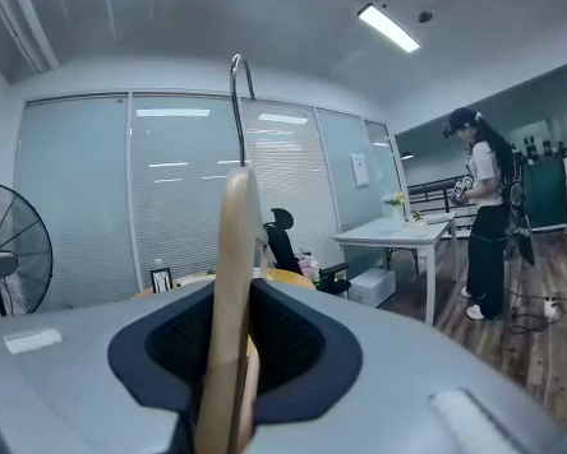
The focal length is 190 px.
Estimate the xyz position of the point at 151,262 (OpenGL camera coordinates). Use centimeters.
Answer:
(-100.9, -31.6, -130.6)

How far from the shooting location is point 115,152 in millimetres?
1097

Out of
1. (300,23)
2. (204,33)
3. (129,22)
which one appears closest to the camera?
(129,22)

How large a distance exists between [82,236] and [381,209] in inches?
138.89

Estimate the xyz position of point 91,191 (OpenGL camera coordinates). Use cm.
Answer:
(-145.8, 20.4, -102.0)

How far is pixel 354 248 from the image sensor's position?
2524 millimetres

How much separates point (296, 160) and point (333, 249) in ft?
3.625

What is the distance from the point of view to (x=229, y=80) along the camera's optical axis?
1592mm

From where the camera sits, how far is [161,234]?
4.398ft

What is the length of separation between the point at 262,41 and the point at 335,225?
252.2 cm

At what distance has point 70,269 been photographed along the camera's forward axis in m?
0.953

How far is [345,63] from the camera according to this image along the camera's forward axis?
2207 mm

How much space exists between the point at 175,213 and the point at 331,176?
5.842ft

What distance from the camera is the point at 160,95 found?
1237mm

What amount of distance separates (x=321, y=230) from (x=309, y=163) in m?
0.751

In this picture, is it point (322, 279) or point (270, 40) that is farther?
point (270, 40)

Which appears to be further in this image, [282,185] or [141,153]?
[282,185]

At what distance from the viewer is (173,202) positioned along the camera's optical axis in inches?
54.18

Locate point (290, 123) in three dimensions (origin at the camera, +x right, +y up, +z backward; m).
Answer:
(0.113, 1.159, -1.988)

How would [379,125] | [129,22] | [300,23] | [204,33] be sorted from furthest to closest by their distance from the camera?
[379,125], [300,23], [204,33], [129,22]

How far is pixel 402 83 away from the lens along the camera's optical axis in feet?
8.825

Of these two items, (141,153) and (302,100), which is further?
(302,100)

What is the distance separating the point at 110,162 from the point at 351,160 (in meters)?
2.752
